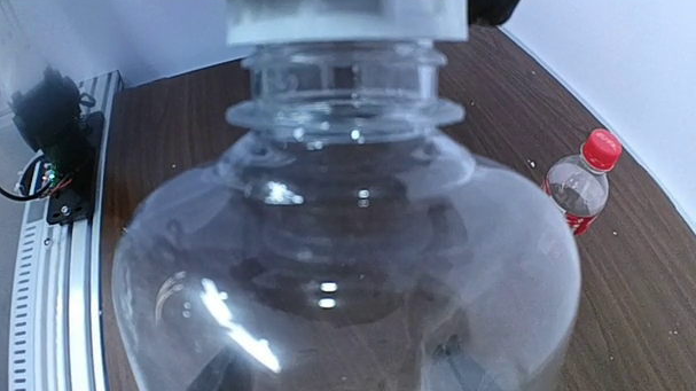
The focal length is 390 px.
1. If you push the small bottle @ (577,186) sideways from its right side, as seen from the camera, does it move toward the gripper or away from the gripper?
toward the gripper
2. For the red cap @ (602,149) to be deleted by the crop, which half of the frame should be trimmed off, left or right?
right
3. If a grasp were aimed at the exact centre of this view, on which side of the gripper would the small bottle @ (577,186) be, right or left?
right
